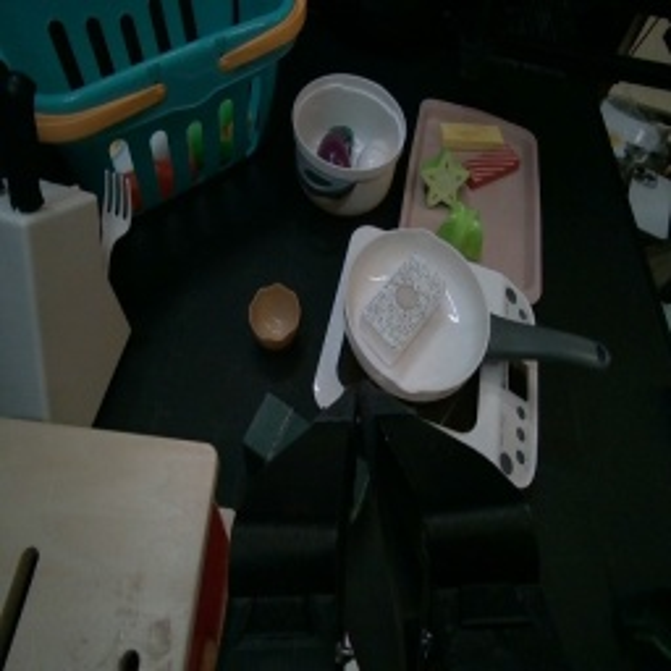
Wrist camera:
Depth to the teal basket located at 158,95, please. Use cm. 32.1
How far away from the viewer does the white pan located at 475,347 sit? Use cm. 31.2
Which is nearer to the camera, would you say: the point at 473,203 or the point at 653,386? point at 653,386
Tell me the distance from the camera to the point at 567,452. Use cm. 35.4
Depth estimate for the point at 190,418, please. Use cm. 33.8
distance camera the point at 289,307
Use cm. 36.1
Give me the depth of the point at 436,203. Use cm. 45.1
